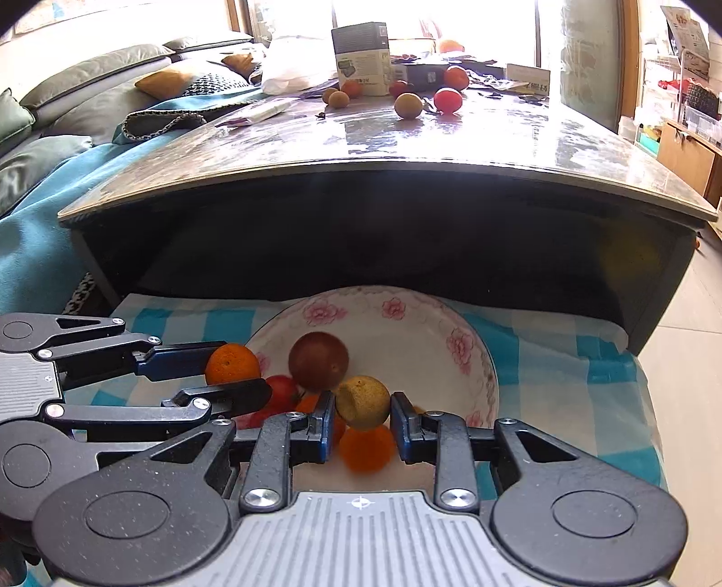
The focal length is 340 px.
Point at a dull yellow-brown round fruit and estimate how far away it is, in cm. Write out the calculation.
Location: (362, 402)
Edge pixels: (357, 375), (369, 429)
Apparent span = √((369 - 357)² + (429 - 375)²) = 55 px
Actual span ≈ 2.4 cm
Distance = focal length · actual span / apparent span = 340 · 2.4 / 55 = 14.8 cm
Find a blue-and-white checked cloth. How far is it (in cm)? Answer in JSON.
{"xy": [587, 384], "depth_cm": 20.5}
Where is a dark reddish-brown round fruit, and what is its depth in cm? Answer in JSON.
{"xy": [318, 361], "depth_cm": 21.7}
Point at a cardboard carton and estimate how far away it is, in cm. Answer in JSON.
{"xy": [363, 59], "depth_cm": 40.1}
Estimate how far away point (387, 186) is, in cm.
19.6
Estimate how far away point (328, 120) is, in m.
0.301
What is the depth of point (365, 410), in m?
0.136
